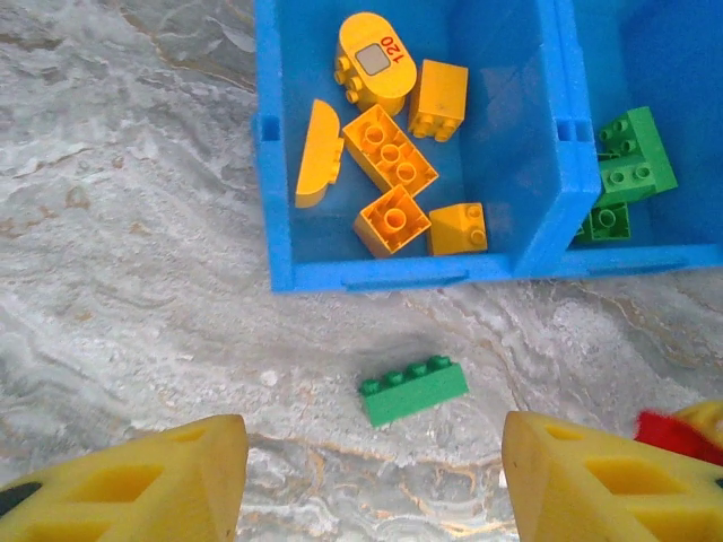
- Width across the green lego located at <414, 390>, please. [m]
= 0.028
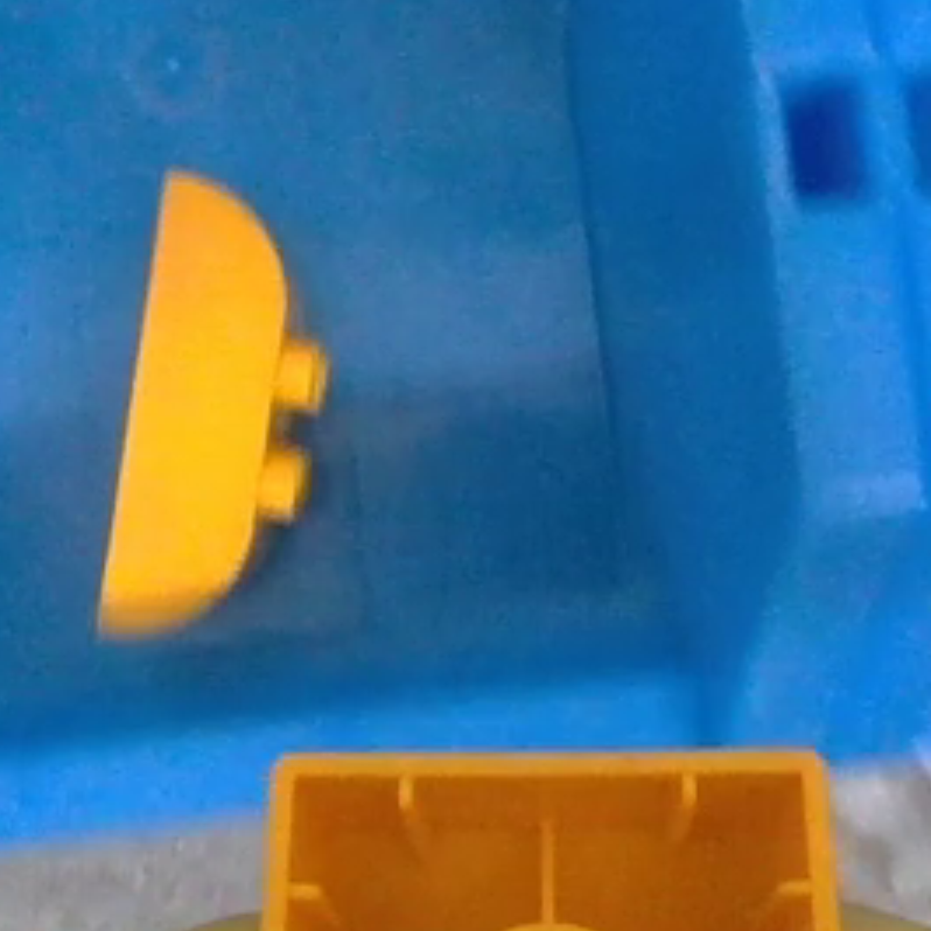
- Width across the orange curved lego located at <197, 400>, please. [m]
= 0.021
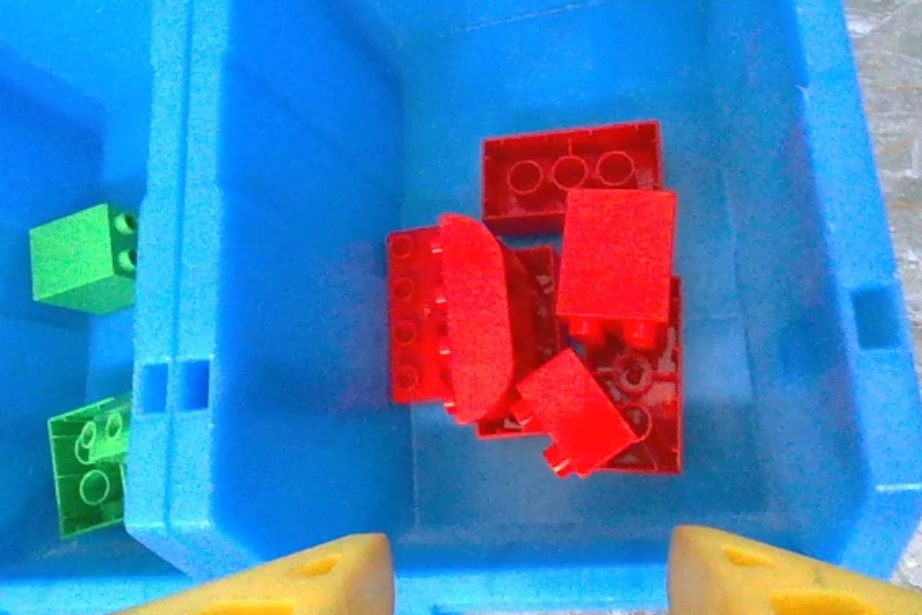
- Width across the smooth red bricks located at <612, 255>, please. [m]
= 0.031
